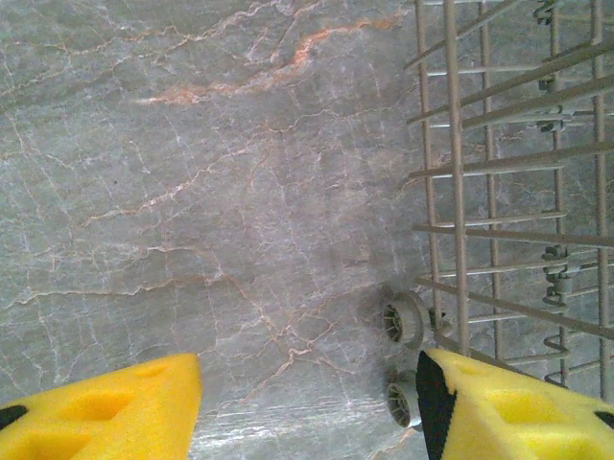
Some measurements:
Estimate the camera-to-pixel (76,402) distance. Approximately 0.070 m
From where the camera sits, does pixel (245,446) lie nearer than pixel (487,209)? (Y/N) Y
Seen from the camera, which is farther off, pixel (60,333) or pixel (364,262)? Pixel (364,262)
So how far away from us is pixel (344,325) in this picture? Approximately 0.240 m
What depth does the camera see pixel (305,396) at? Approximately 0.233 m
